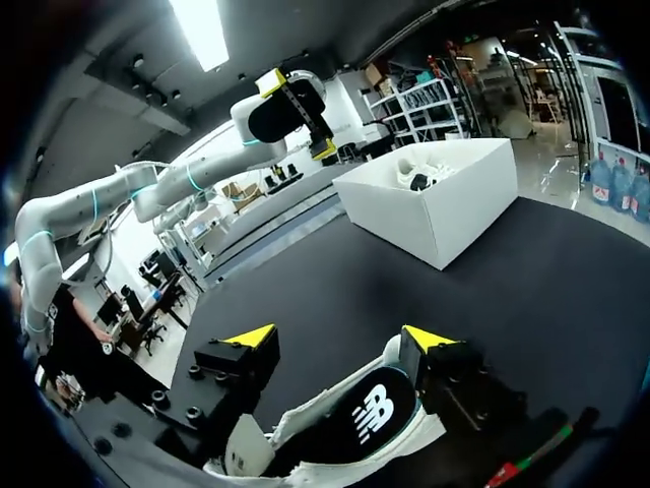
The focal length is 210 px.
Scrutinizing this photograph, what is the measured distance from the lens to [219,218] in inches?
153.89

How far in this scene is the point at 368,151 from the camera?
3.059 metres

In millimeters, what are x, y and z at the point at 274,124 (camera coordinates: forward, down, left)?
(261, -182, 95)

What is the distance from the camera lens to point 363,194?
0.437 m

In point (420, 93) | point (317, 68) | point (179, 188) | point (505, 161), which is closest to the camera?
point (505, 161)

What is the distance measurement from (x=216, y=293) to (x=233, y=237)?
0.853 m

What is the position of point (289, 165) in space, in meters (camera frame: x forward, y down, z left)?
(3.480, -1.497, 0.883)

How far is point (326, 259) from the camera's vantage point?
52.4 centimetres

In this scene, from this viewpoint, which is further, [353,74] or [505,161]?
[353,74]

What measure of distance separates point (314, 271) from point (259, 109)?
370 mm

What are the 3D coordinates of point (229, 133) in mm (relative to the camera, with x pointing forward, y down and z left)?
(3615, -2487, 2370)

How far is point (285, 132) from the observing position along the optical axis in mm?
278

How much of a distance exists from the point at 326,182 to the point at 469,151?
115.8cm

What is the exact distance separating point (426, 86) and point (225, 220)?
4330mm

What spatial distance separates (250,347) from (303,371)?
240 mm

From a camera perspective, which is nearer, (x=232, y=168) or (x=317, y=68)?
(x=232, y=168)

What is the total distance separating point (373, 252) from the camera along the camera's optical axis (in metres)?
0.458

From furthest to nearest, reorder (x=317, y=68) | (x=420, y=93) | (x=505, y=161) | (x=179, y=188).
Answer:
(x=317, y=68) → (x=420, y=93) → (x=179, y=188) → (x=505, y=161)

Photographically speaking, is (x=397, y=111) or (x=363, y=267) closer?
(x=363, y=267)

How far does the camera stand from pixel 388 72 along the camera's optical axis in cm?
309.1

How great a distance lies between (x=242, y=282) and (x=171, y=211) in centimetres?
125.7

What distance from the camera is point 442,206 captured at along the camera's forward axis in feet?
0.891

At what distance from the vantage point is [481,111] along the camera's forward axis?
7.791 ft
